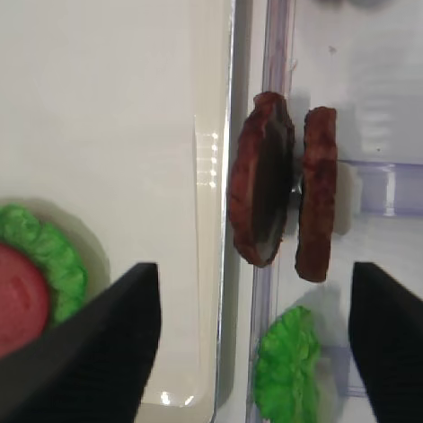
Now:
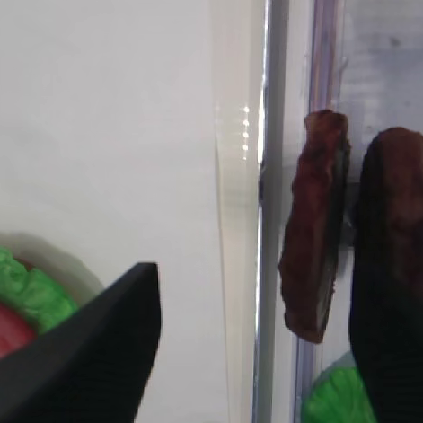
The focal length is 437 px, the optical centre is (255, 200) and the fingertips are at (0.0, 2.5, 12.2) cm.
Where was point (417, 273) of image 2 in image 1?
[317, 195]
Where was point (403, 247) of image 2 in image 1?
[309, 178]
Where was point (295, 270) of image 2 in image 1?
[237, 196]
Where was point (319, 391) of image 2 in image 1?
[273, 329]
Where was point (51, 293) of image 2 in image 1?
[58, 241]
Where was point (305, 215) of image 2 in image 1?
[244, 157]
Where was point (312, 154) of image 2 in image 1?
[253, 117]
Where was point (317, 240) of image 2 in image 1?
[251, 173]
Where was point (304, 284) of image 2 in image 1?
[242, 205]
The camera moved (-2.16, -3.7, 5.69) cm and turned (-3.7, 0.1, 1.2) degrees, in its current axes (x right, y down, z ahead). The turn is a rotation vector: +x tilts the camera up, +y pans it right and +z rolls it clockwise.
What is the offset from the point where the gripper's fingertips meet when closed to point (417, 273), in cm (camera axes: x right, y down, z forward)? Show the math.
Match in image 1: (317, 195)
Lens distortion: small
With the camera's turn undone = (317, 195) rotated by (3.7, -0.1, -1.2) degrees = (316, 165)
Parallax in y = 165 - 273 = -108 px
Pixels from centre = 165 - 200 = -35 px
Depth = (focal length * move down - pixels from centre * move ahead) / parallax = (437 * (-3.7) - (-35) * 5.69) / (-108) = (-1616.9 - (-199.15)) / (-108) = -1417.75 / (-108) = 13.1 cm
Right of the camera = (x - centre x) * depth / focal length = (417 - 255) * 13.1 / 437 = 4.9 cm
Down from the camera = (y - centre y) * depth / focal length = (273 - 200) * 13.1 / 437 = 2.2 cm
From the fingertips = (right, down, depth) - fingertips = (4.9, 2.2, 13.1) - (0.0, 2.5, 12.2) = (4.9, -0.3, 0.9) cm
Between the fingers? maybe
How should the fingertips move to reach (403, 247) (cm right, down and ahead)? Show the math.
Match in image 1: (309, 178)
Lens distortion: small
With the camera's turn undone = (309, 178) rotated by (3.7, -0.1, -1.2) degrees = (308, 148)
Parallax in y = 148 - 247 = -99 px
Pixels from centre = 148 - 200 = -52 px
Depth = (focal length * move down - pixels from centre * move ahead) / parallax = (437 * (-3.7) - (-52) * 5.69) / (-99) = (-1616.9 - (-295.88)) / (-99) = -1321.02 / (-99) = 13.3 cm
Right of the camera = (x - centre x) * depth / focal length = (403 - 255) * 13.3 / 437 = 4.5 cm
Down from the camera = (y - centre y) * depth / focal length = (247 - 200) * 13.3 / 437 = 1.4 cm
From the fingertips = (right, down, depth) - fingertips = (4.5, 1.4, 13.3) - (0.0, 2.5, 12.2) = (4.5, -1.1, 1.1) cm
Between the fingers? maybe
